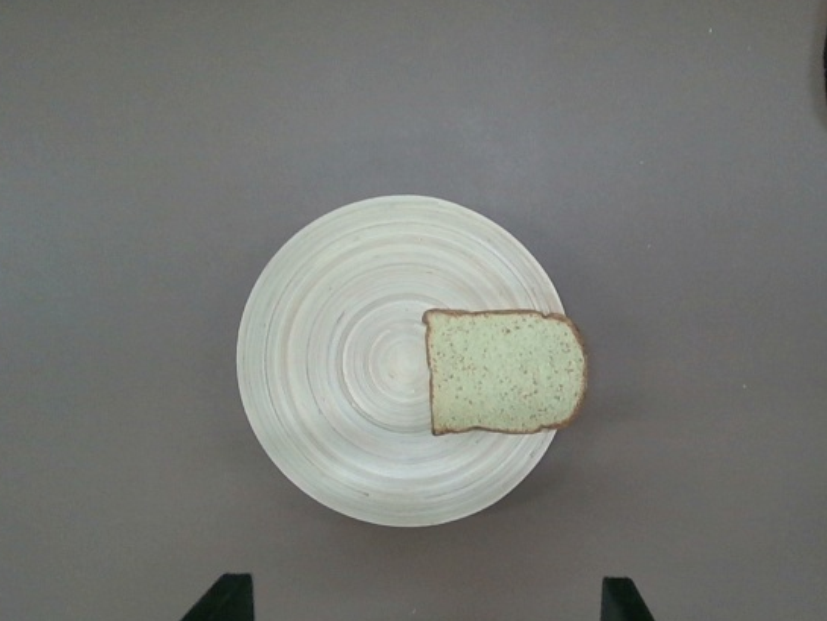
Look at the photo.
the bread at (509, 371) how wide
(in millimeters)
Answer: 140 mm.
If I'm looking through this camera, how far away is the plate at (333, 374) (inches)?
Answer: 21.8 in.
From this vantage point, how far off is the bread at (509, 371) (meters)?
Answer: 0.519 m.
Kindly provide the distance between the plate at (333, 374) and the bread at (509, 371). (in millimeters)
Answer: 166 mm.
